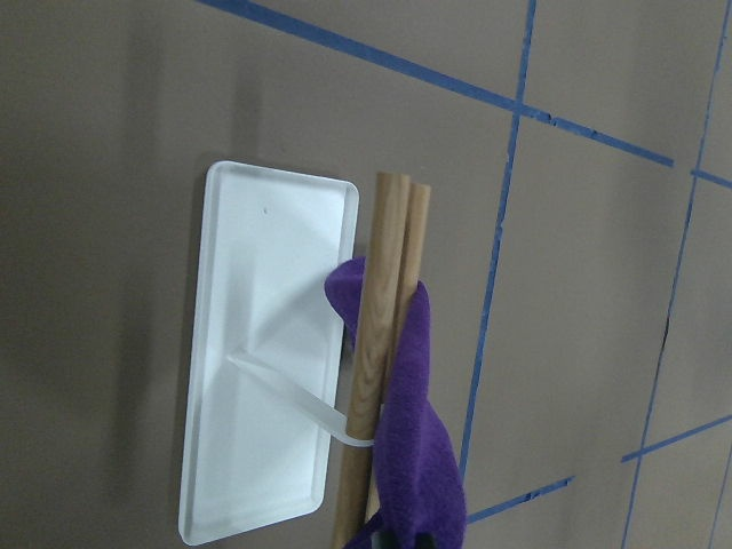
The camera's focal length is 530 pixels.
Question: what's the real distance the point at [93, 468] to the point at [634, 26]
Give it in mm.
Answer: 606 mm

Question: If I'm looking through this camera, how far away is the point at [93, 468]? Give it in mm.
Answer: 294 mm

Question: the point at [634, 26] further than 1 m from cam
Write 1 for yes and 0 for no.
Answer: 0

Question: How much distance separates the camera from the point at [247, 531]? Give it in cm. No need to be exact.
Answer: 36 cm

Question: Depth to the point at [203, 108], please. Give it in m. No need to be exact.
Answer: 0.30 m

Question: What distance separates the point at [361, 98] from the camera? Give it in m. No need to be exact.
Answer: 0.36 m

